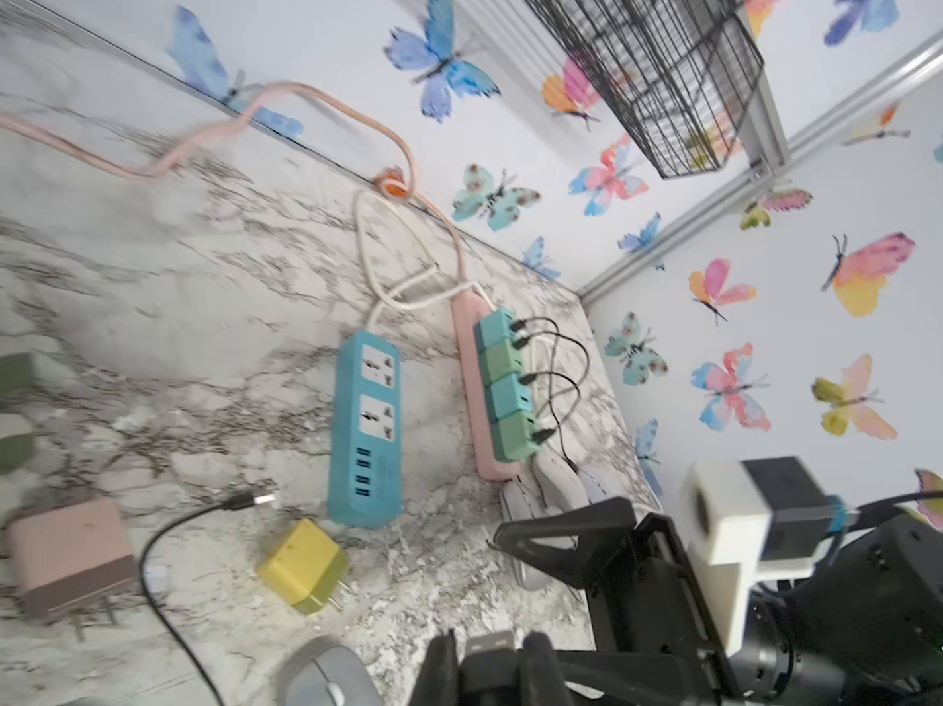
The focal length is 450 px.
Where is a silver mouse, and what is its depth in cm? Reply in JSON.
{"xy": [331, 702], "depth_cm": 27.7}
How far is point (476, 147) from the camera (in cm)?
59.0
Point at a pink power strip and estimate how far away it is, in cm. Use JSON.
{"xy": [472, 308], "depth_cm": 56.5}
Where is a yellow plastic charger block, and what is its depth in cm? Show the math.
Location: (305, 567)
Opposite edges: (280, 544), (331, 591)
Apparent size = sqrt((331 - 280)^2 + (591 - 544)^2) = 69 px
Real size ≈ 4.6 cm
Distance from the camera = focal length * real size / apparent size = 450 * 4.6 / 69 = 30.0 cm
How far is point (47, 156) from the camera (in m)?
0.30
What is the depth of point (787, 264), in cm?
76.1
